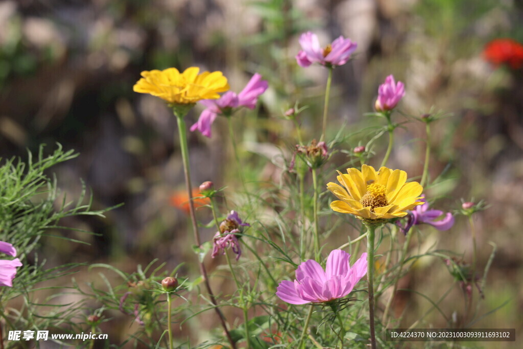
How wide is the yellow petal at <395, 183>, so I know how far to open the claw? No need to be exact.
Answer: 0.01 m
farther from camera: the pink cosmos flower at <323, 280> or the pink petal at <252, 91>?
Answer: the pink petal
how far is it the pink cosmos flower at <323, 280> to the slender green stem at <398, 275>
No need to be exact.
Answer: 0.10 m
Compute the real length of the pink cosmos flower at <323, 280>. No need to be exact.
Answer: 0.06 m
